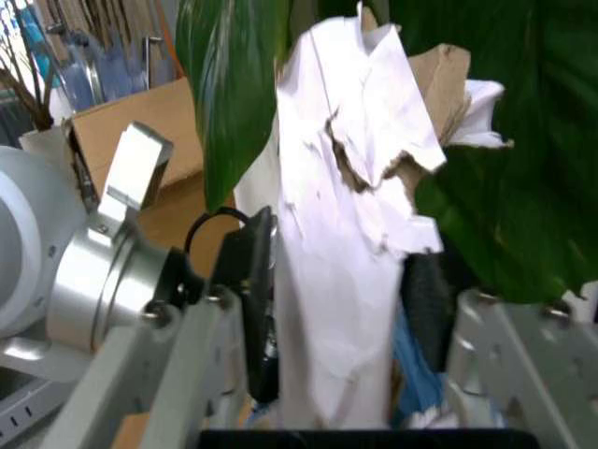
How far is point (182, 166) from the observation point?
0.73 m

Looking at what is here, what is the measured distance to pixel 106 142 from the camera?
2.248 feet

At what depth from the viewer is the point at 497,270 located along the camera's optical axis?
0.738ft

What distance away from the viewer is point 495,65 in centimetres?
18.9

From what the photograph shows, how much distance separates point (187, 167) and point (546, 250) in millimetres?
702

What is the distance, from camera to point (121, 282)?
186mm

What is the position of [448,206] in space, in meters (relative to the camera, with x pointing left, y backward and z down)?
(-0.126, -0.245, -0.013)

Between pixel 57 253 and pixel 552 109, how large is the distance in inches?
11.79

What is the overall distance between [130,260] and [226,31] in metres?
0.14

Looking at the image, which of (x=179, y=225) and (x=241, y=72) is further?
(x=179, y=225)

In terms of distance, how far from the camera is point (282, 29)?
0.18m

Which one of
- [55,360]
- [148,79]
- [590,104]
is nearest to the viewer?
[590,104]

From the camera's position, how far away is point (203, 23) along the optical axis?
0.839ft

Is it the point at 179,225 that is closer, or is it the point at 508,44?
the point at 508,44

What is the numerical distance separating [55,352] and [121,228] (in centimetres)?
8.2

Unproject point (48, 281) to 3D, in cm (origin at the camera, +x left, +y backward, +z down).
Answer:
(15.2, -18.5, 2.5)

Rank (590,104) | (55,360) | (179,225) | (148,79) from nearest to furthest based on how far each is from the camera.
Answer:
(590,104)
(55,360)
(179,225)
(148,79)

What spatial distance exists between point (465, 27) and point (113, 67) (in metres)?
1.25

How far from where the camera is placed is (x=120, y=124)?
69.4cm

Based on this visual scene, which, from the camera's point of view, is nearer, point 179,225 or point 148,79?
point 179,225

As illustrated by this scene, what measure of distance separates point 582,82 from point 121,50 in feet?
4.37

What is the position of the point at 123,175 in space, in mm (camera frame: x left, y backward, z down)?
(101, -178, -23)

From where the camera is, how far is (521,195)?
0.630 feet
